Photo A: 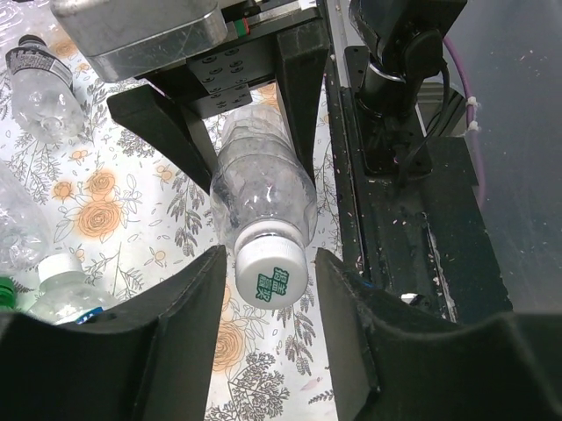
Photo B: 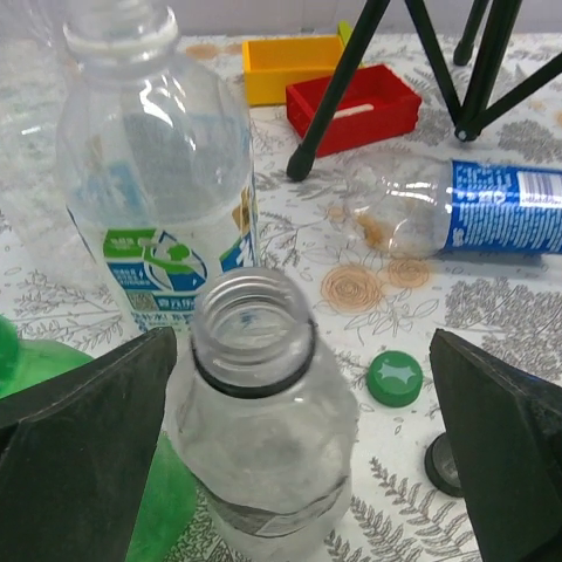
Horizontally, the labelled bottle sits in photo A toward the left.
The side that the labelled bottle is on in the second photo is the right.
